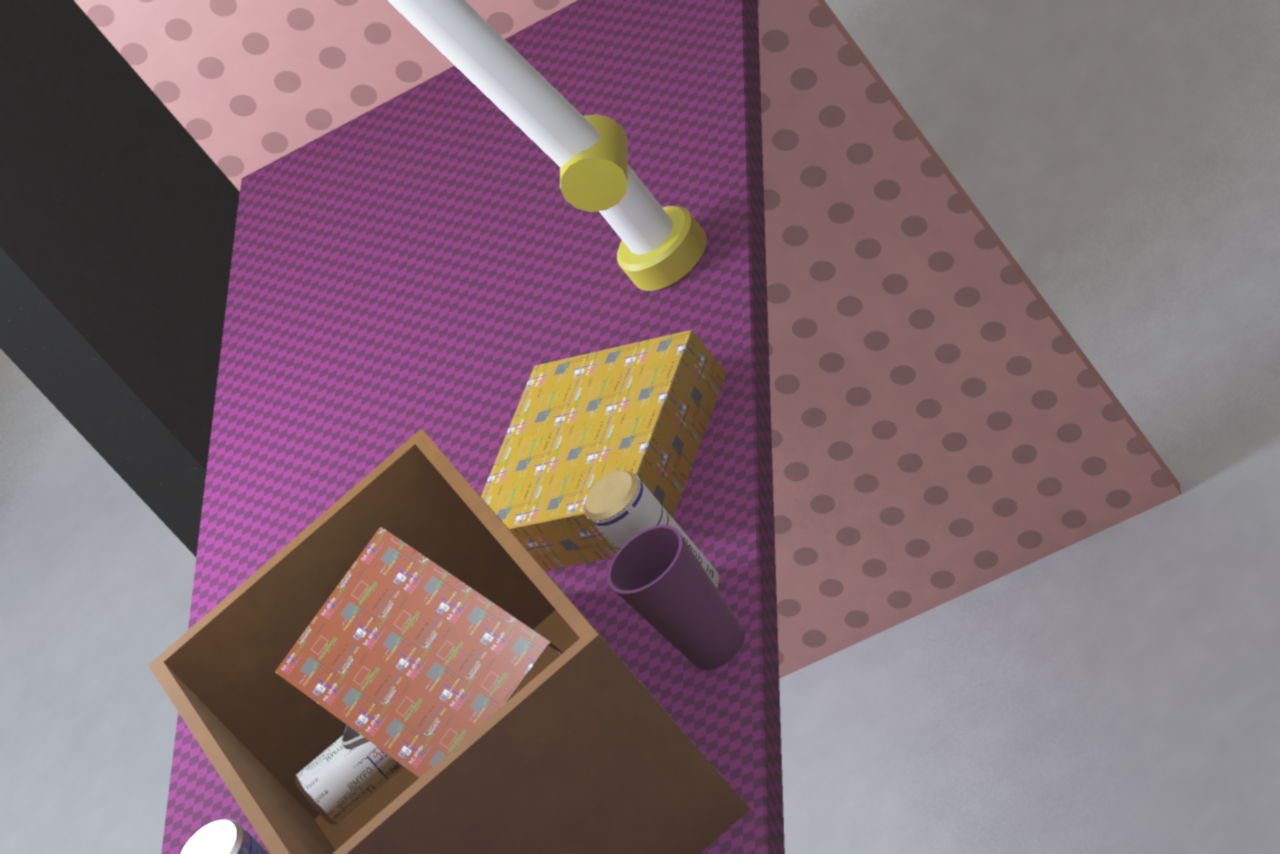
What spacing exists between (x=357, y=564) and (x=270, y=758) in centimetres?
25.9

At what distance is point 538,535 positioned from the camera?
3.814 metres

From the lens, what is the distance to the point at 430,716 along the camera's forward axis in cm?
346.8

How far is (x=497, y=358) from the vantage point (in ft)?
13.541

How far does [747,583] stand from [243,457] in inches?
29.88

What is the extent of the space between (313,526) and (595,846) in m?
0.421

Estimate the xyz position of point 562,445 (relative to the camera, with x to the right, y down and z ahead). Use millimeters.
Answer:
(-67, 16, 3858)

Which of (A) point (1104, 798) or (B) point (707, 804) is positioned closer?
(B) point (707, 804)

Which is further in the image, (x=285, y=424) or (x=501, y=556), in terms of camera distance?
(x=285, y=424)

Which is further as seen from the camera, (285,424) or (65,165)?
(65,165)

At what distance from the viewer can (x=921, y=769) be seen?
4856 millimetres

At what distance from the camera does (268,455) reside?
4239mm

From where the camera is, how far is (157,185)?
526.1cm

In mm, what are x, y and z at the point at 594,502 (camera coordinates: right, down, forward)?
(-37, 62, 3634)

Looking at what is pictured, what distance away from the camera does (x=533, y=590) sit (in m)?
3.781

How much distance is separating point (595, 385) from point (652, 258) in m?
0.184

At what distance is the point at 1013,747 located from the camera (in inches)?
188.77
